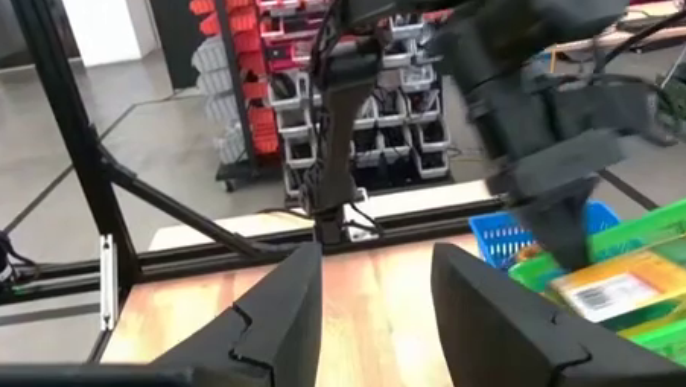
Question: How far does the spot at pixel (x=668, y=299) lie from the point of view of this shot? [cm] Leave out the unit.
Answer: 30.1

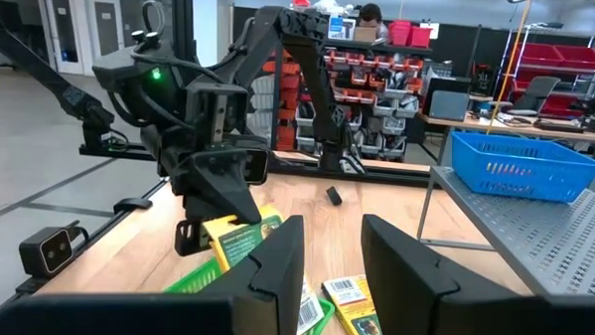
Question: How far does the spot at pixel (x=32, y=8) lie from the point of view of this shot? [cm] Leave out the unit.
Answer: 485.3

